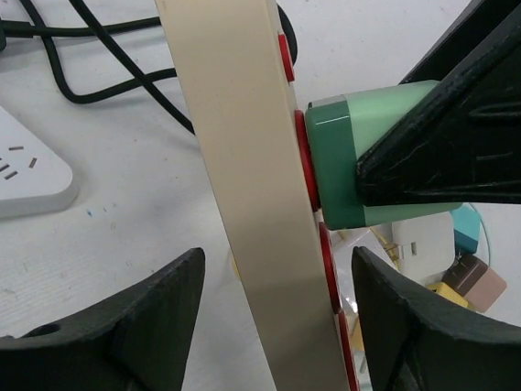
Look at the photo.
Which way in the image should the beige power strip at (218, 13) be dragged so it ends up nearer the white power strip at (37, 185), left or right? Left.
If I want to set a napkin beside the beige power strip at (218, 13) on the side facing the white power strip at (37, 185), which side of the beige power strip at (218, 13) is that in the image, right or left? Left.
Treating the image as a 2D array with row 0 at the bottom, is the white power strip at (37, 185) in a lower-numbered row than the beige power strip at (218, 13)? Yes.
